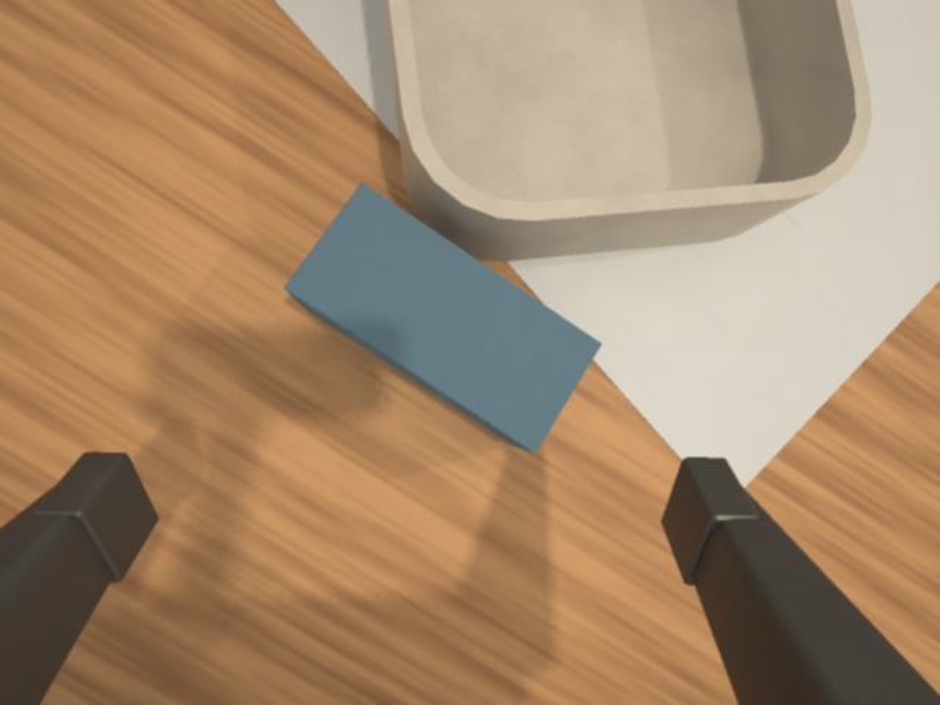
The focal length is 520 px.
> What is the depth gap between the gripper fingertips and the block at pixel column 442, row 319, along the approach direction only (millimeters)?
58 millimeters.
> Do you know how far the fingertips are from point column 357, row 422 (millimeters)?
79 millimeters.
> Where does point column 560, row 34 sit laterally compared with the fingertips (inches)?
Right by 1.8 inches.
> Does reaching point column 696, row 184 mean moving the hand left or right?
Right.
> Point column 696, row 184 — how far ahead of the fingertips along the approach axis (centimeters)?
12.8 centimeters.
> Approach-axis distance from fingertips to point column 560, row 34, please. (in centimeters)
16.0 centimeters.
